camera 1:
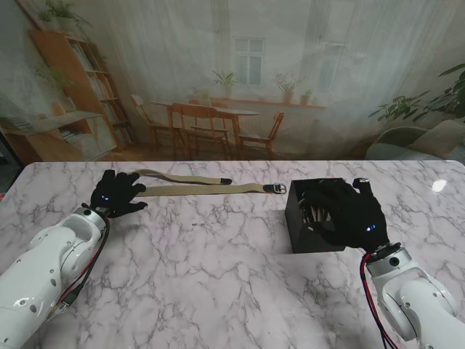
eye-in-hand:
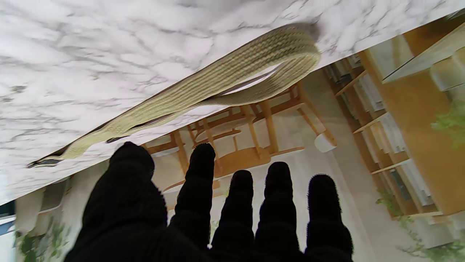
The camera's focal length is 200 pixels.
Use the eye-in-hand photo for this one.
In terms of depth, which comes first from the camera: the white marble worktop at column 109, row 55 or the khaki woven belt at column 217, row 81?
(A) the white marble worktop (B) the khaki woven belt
A
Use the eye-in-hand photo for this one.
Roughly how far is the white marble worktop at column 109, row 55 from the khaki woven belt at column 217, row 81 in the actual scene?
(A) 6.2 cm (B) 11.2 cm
B
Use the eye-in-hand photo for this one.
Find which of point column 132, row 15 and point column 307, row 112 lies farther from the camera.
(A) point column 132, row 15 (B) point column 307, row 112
B
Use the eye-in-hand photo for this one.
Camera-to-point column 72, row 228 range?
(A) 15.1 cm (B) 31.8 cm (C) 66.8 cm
C
